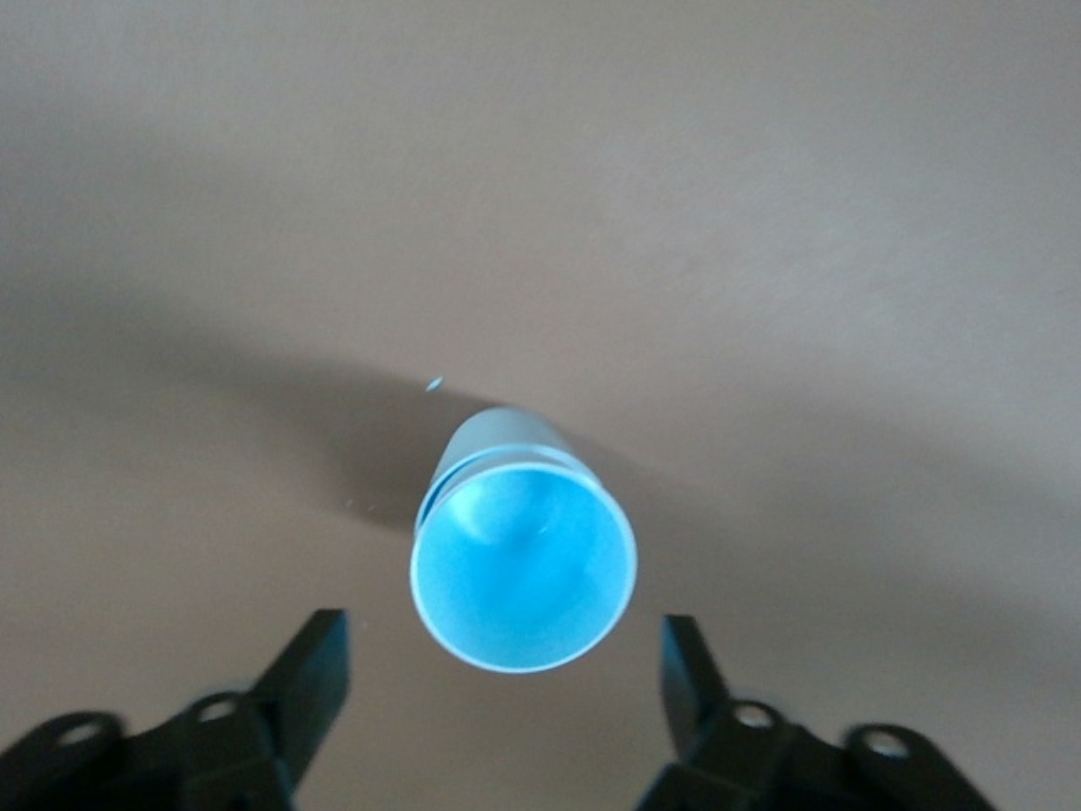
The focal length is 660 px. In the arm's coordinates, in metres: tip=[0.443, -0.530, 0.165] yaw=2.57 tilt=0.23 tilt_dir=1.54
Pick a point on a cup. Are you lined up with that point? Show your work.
Cup: at (524, 566)
Going straight down, the gripper lands at: (483, 444)
Offset right in the picture ≈ 0.015 m
Offset up in the picture ≈ -0.047 m
Picture right, in the arm's axes = (cos(yaw), sin(yaw)) = (cos(2.57), sin(2.57)) = (-0.841, 0.541)
Picture up, in the arm's axes = (-sin(yaw), cos(yaw)) = (-0.541, -0.841)
Move = offset right × picture right + offset up × picture up = 0.015 × (-0.841, 0.541) + (-0.047) × (-0.541, -0.841) = (0.013, 0.048) m
Goal = tip + move = (0.443, -0.530) + (0.013, 0.048) = (0.456, -0.482) m
Distance to move = √(0.013² + 0.048²) = 0.050 m
Lined up (within 0.02 m)? 0.050 ≥ 0.02, so no
